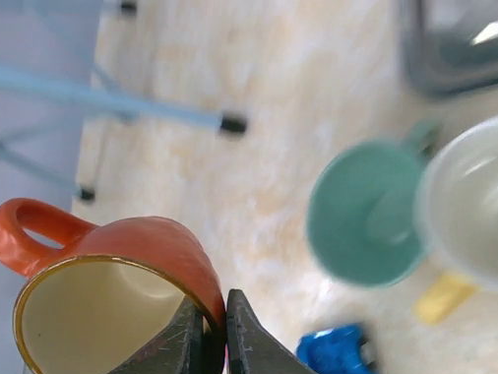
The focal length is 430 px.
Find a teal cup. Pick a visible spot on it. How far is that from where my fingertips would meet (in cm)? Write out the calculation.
Where the fingertips would meet: at (218, 297), depth ~ 14.9 cm
Teal cup: at (363, 241), depth ~ 31.9 cm
Forward = object depth - fingertip depth = 31.9 - 14.9 = 17.0 cm
Right of the fingertips ~ 10.4 cm
Down from the fingertips ~ -1.9 cm
Distance = sqrt(forward**2 + right**2 + down**2) = sqrt(17.0**2 + 10.4**2 + (-1.9)**2) = 20.0 cm
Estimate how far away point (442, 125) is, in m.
0.300
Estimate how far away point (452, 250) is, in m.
0.206
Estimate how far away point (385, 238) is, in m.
0.320
